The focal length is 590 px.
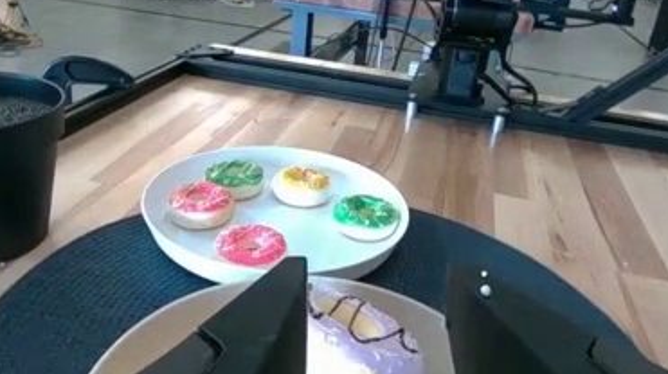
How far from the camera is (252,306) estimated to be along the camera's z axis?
82 mm

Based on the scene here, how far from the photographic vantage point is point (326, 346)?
0.796 feet

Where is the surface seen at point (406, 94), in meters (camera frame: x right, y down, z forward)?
(0.095, -0.123, 0.776)

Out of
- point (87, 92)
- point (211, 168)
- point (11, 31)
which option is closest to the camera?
point (211, 168)

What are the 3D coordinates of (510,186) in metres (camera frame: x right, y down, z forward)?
(0.172, -0.001, 0.570)

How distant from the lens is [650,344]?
0.366 meters

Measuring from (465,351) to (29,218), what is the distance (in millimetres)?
359

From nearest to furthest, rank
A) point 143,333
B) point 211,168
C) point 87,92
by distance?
point 143,333, point 211,168, point 87,92

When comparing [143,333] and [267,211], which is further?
[267,211]

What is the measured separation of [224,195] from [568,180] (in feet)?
1.168

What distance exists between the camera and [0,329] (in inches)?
12.32

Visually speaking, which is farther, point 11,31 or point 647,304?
point 11,31

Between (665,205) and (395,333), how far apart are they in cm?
41.7

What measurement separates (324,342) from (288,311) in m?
0.169

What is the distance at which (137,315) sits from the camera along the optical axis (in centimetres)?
33.6

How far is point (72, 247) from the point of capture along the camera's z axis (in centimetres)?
39.0

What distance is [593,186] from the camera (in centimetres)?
59.1

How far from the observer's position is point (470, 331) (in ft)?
0.304

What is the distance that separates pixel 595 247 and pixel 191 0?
16.394 ft

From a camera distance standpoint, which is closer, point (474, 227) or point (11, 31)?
point (474, 227)

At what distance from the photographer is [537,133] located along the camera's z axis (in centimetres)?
72.4

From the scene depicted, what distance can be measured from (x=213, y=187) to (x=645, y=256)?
1.146ft

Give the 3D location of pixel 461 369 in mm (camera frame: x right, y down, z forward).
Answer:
(21, 30, 97)
